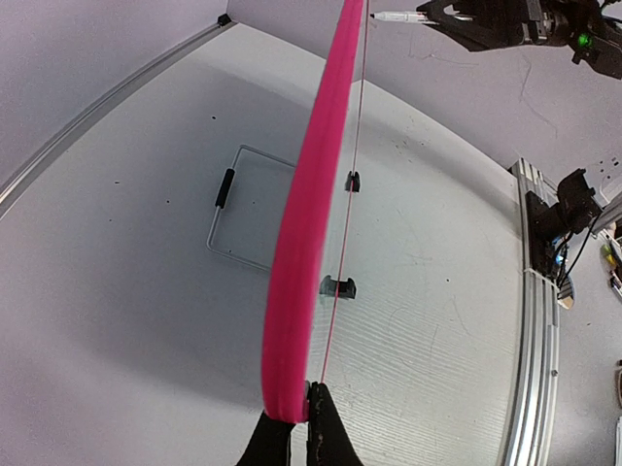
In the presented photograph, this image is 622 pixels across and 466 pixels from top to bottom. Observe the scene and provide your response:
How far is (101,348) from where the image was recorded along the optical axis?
266 mm

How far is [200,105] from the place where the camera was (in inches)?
18.07

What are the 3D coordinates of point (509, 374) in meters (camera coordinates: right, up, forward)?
(0.297, -0.211, 0.379)

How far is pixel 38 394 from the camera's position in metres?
0.219

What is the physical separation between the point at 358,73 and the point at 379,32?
3.99 inches

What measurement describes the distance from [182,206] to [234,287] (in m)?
0.116

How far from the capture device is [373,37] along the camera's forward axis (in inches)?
22.55

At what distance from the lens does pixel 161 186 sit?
0.373m

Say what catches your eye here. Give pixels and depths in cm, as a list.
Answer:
- black handle [225,187]: 38.8 cm

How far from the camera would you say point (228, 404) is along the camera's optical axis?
278mm

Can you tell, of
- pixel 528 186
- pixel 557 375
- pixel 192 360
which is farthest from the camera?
pixel 528 186

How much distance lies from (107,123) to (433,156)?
21.24 inches

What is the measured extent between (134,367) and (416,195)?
1.456 ft

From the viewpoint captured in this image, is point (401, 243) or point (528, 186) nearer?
point (401, 243)

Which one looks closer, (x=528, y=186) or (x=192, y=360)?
(x=192, y=360)

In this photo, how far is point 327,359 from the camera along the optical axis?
328 millimetres

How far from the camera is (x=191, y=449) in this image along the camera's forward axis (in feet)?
0.805

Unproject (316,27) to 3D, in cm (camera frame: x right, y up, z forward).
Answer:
(2.9, 41.8, 60.8)
